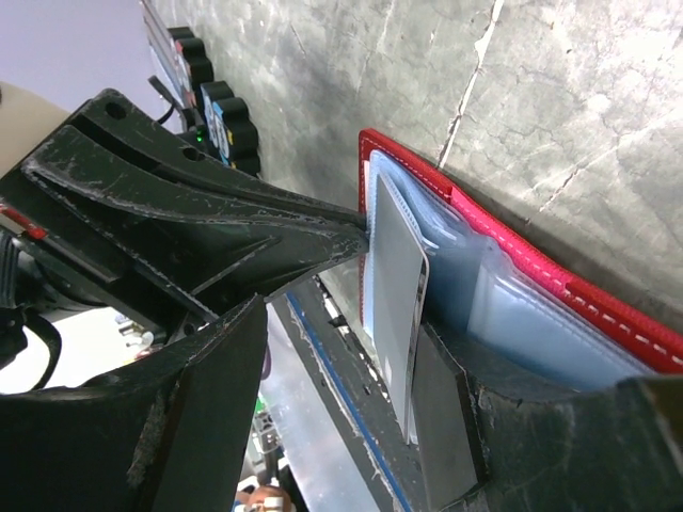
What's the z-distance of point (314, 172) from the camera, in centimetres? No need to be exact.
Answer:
22 centimetres
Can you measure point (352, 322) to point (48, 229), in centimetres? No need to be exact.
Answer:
15 centimetres
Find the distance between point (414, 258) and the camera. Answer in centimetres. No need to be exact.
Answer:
13 centimetres
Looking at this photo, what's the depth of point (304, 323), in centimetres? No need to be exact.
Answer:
31 centimetres
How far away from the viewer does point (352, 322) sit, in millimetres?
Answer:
239 millimetres
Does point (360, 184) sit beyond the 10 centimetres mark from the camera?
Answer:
Yes
